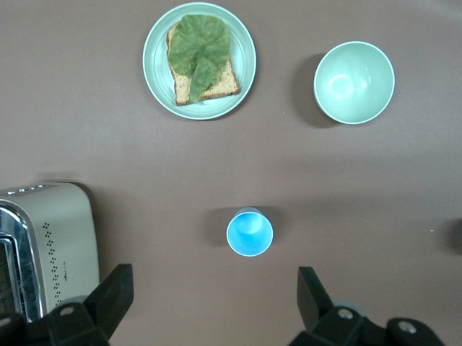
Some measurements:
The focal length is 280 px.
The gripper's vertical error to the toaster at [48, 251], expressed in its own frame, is 7 centimeters down.
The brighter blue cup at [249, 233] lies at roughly 54 centimeters from the camera.
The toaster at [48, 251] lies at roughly 40 centimeters from the camera.
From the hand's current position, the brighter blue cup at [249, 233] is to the right.
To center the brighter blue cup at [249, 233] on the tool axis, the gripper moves 4 centimeters right and 8 centimeters down.
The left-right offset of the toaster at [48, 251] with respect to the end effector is 26 centimeters left.
